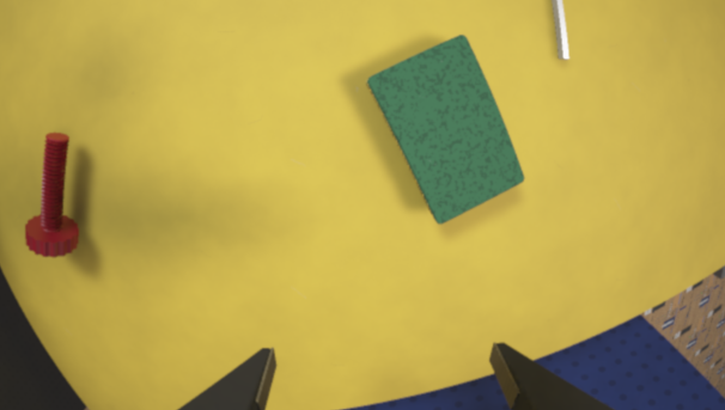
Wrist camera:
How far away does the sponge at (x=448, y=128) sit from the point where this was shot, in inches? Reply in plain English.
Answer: I'd say 7.8 in.
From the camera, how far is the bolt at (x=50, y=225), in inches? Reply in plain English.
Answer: 7.9 in, roughly.
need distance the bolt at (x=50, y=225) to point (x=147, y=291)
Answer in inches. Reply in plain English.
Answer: The distance is about 3.8 in.
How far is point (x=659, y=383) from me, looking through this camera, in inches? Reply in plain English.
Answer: I'd estimate 16.9 in.
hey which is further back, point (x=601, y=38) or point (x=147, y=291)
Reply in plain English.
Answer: Point (x=147, y=291) is the more distant one.
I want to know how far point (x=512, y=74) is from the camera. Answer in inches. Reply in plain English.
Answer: Maybe 8.4 in.
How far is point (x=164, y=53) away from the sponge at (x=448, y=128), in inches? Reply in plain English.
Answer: Best guess: 7.4 in.
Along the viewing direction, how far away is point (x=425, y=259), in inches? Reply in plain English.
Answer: 9.9 in.
